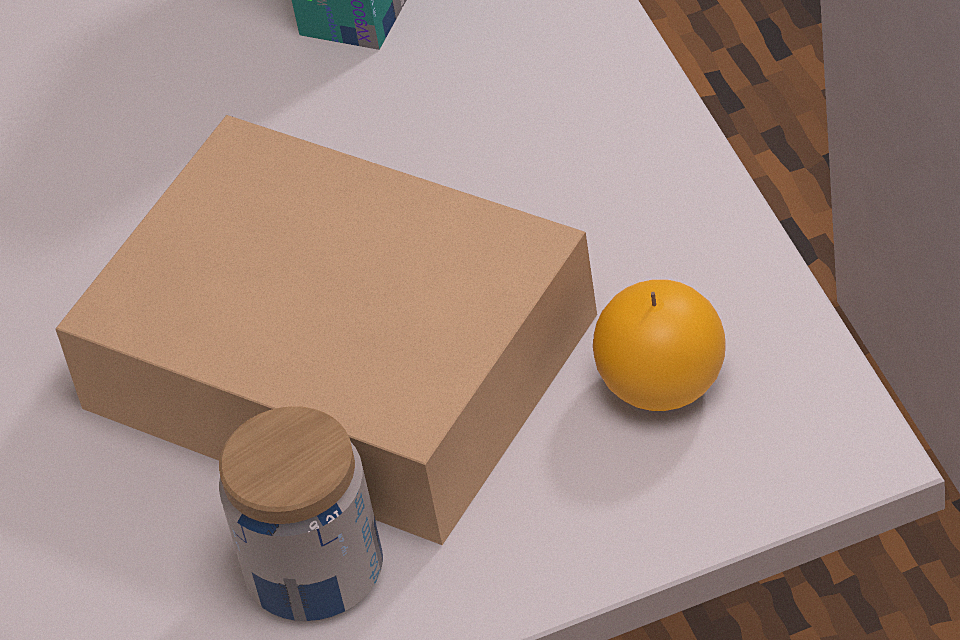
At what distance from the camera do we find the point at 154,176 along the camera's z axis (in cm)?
209.4

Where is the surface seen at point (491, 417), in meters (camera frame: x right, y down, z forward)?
(0.007, 0.057, 1.870)

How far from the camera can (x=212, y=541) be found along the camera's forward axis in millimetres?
1887

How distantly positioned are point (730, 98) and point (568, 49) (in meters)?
1.263

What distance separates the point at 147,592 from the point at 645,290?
0.343 metres

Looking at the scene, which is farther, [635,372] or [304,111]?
[304,111]

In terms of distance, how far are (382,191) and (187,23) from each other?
0.993 ft

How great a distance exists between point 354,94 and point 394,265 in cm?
24.5

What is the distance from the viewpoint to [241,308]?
1902 mm

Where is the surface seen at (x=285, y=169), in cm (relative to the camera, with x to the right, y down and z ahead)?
(-12.1, -9.3, 197.5)

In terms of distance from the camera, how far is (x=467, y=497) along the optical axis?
6.150ft

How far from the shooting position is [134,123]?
83.84 inches

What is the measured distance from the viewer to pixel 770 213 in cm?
200.6

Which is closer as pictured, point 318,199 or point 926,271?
point 318,199

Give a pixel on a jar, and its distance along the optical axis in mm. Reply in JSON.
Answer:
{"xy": [299, 513], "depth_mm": 1764}

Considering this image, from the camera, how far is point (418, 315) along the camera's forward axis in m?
1.881

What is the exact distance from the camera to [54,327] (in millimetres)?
2016
